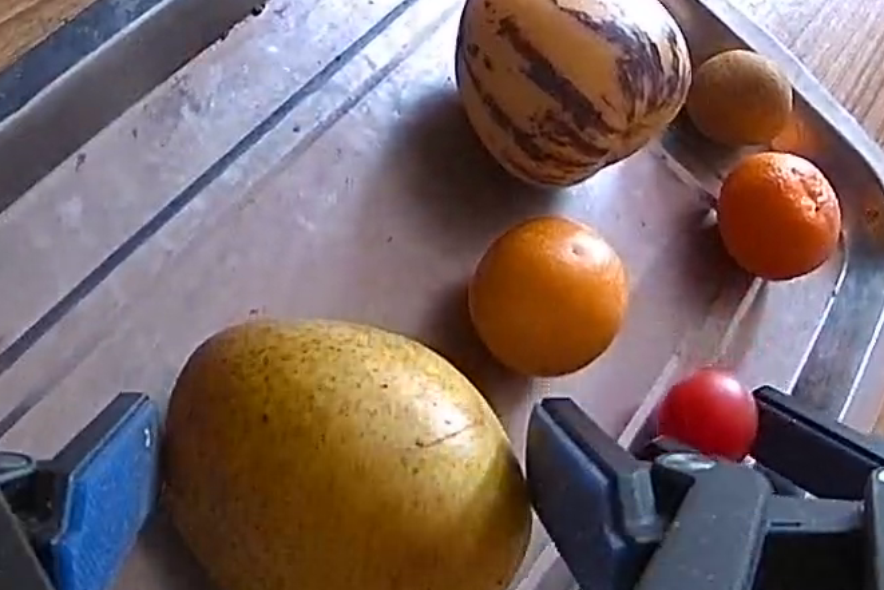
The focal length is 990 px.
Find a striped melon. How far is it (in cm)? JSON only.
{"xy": [570, 63], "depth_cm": 20.1}
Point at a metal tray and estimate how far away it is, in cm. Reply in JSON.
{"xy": [242, 135], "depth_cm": 22.0}
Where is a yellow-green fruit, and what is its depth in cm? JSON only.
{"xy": [347, 491], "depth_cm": 13.4}
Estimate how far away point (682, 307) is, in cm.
23.5
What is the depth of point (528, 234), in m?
0.198
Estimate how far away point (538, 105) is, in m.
0.205
